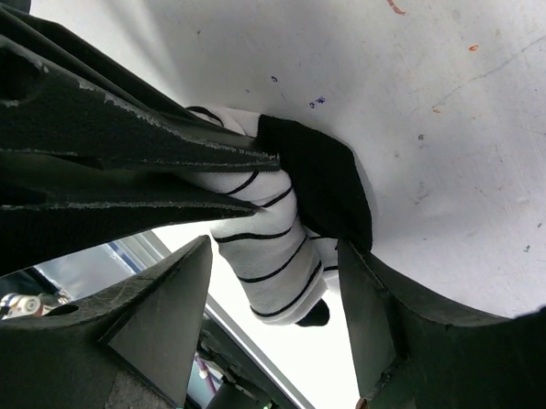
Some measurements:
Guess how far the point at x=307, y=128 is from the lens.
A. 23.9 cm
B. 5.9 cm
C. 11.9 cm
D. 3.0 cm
C.
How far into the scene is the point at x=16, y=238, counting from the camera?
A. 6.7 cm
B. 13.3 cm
A.
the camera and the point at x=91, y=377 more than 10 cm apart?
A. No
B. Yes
A.
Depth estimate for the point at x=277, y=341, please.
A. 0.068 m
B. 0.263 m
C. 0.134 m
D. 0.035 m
B.
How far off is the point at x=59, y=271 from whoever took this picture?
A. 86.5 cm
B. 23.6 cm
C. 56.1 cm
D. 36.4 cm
C.
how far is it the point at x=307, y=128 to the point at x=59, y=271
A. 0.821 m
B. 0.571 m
B.
